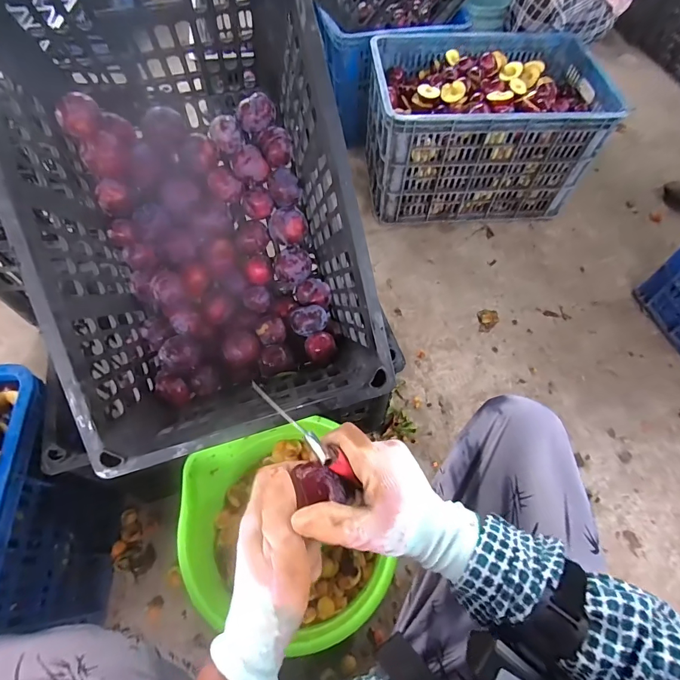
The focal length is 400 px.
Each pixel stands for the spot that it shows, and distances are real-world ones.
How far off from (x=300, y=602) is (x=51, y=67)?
63.1 centimetres

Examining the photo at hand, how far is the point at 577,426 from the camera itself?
32.89 inches

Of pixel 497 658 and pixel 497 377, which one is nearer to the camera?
pixel 497 658

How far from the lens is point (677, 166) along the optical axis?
4.140ft

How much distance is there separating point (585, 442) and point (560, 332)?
26.3 cm

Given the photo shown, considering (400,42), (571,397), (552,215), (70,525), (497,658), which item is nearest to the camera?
(497,658)

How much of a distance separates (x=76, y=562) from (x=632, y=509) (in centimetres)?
96.6

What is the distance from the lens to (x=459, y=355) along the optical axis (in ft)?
2.975

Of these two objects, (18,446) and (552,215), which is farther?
(552,215)

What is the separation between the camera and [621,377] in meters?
0.885

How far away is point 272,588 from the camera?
26.7cm

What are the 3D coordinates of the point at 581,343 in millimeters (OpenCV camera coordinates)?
(573, 8, 937)

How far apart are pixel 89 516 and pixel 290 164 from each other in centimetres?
67.5

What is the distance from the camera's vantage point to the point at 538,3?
903mm

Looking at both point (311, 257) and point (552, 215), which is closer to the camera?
point (311, 257)

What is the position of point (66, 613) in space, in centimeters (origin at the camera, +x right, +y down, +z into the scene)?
(-39.8, 39.8, 57.5)

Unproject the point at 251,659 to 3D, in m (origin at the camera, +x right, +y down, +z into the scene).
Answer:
(-0.058, 0.209, 0.259)

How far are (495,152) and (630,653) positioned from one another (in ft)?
3.073

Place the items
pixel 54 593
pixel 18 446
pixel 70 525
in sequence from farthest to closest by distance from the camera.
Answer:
1. pixel 70 525
2. pixel 54 593
3. pixel 18 446

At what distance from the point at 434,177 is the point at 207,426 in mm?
815

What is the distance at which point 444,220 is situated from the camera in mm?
1116

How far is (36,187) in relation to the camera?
42.3 centimetres

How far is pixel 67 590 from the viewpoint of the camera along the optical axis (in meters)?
0.585
